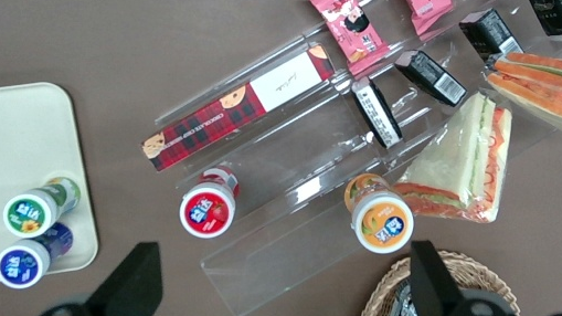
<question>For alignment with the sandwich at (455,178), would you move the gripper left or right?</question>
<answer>Easy: right.</answer>
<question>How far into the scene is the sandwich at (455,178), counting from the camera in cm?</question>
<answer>38.0 centimeters.</answer>
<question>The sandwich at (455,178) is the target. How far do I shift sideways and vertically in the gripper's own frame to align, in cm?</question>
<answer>It's 13.3 centimeters to the right and 4.6 centimeters down.</answer>
